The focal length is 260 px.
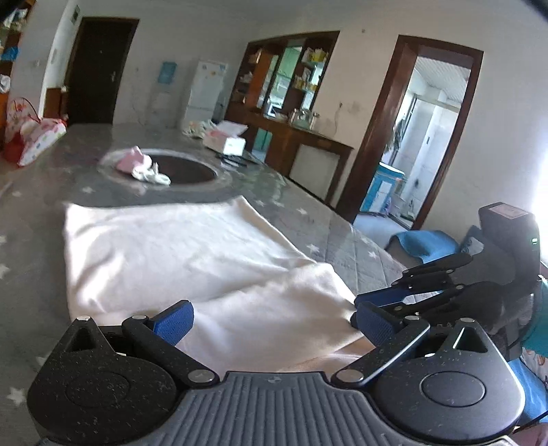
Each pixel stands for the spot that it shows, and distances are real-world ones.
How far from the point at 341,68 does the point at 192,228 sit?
2687 mm

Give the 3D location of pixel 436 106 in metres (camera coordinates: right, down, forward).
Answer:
(2.438, -2.044, 2.909)

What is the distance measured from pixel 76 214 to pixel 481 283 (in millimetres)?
437

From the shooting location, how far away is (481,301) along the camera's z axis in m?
0.15

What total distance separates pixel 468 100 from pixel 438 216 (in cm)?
94.9

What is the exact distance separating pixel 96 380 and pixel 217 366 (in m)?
0.12

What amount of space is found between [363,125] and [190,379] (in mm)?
2438

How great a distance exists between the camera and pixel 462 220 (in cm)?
141.7

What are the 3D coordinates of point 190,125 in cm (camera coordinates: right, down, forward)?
(-36.2, -48.6, 95.3)

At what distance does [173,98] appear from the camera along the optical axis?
139.00 inches

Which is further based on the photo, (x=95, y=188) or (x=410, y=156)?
(x=410, y=156)

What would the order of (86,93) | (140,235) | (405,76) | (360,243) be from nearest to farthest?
(140,235) → (360,243) → (405,76) → (86,93)

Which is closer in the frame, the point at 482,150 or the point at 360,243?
the point at 360,243

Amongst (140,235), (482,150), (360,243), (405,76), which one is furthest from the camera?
(405,76)

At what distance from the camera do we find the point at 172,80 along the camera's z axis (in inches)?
132.24

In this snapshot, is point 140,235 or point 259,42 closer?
point 140,235

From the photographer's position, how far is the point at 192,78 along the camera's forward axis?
332.6 centimetres

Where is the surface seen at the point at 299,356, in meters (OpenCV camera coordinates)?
(0.018, 0.091, 0.186)

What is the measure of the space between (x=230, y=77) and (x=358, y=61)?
267.0cm

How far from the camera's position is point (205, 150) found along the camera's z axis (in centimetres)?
74.5

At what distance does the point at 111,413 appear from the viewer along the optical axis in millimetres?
38

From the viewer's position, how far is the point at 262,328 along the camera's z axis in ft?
0.67

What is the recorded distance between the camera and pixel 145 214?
0.999ft
